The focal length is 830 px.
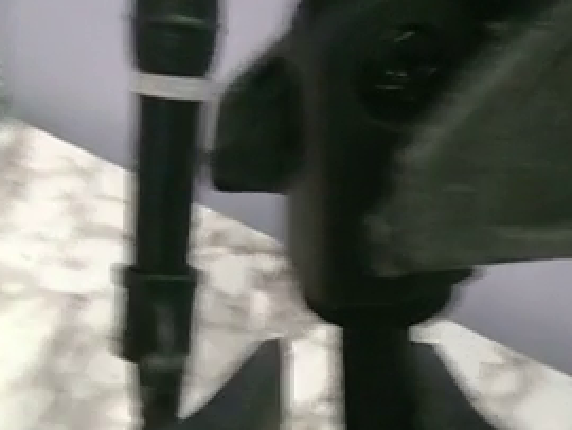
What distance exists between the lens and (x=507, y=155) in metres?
0.10

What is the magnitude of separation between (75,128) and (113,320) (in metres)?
0.28

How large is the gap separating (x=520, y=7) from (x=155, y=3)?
1.025ft

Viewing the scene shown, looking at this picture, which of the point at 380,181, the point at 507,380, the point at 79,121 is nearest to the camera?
the point at 380,181

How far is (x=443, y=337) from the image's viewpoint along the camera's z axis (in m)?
0.75

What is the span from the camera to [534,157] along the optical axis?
10.2 cm

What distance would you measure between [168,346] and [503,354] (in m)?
0.44

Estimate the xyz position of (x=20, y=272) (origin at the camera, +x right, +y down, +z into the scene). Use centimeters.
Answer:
(-21.0, 4.6, 68.8)

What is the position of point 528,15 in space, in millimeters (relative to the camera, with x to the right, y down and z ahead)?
(29, -24, 98)

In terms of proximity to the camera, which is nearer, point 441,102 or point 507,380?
point 441,102

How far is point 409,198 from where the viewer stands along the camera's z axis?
0.09 metres

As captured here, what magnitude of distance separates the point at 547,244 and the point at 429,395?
2.6 centimetres

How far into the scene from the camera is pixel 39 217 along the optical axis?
744mm

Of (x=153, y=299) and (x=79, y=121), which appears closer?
(x=153, y=299)

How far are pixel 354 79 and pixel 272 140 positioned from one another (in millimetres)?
14

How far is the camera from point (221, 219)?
80.5cm

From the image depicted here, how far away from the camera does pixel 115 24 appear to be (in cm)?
80.1

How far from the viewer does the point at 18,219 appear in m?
0.73

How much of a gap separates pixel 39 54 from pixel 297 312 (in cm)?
36.9

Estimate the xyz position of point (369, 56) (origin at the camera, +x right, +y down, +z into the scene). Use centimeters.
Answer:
(1.0, -1.8, 9.5)

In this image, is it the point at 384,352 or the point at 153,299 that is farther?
the point at 153,299

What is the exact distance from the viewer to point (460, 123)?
9.4cm

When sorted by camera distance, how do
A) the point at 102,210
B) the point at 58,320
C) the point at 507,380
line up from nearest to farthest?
the point at 58,320 < the point at 507,380 < the point at 102,210
